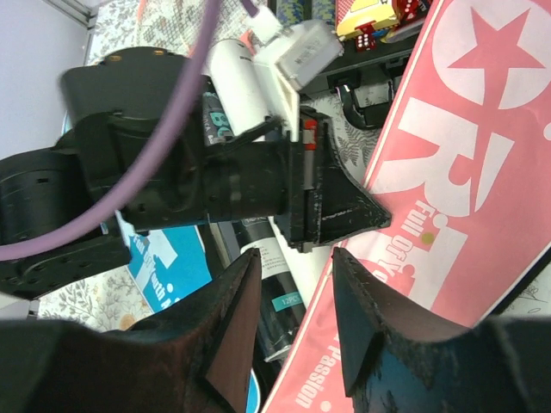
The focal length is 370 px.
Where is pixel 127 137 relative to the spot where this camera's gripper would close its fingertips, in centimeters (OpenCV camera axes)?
(-8.1, -5.4, 3.9)

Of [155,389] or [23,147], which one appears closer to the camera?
[155,389]

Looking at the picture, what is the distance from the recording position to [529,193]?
0.30 m

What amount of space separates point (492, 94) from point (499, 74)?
1.5cm

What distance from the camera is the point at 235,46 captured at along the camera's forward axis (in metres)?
0.51

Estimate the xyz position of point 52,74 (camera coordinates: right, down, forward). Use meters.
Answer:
(-0.494, -0.294, 0.856)

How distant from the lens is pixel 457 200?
30.6 cm

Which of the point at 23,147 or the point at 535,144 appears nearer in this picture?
the point at 535,144

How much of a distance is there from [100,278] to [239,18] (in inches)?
19.19

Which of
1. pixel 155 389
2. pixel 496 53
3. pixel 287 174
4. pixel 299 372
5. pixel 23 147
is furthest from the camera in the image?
pixel 23 147

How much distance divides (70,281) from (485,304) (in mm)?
330

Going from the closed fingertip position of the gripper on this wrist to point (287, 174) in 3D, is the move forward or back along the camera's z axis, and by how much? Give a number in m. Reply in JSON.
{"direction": "forward", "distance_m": 0.102}

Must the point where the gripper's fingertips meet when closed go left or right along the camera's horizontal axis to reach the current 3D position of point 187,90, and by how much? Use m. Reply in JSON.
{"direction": "left", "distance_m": 0.050}

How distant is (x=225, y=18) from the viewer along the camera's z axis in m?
0.62

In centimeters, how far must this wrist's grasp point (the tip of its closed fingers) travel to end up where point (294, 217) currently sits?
11.2

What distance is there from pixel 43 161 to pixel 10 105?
712 millimetres

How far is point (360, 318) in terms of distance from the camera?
0.279 feet

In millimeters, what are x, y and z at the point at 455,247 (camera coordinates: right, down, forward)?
(157, 36, 315)

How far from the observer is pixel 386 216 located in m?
0.31

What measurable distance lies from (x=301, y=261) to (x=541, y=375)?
14.10 inches

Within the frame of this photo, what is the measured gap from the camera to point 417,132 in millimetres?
295

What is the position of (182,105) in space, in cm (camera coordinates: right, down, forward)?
(-4.4, -4.8, 18.2)

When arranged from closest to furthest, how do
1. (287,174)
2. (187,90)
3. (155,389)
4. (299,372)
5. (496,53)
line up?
(155,389)
(187,90)
(287,174)
(496,53)
(299,372)

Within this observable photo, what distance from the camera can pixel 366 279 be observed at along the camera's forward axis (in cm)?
10.6

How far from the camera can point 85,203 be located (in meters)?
0.23

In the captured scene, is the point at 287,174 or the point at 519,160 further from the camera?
the point at 519,160

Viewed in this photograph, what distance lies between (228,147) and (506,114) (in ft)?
0.73
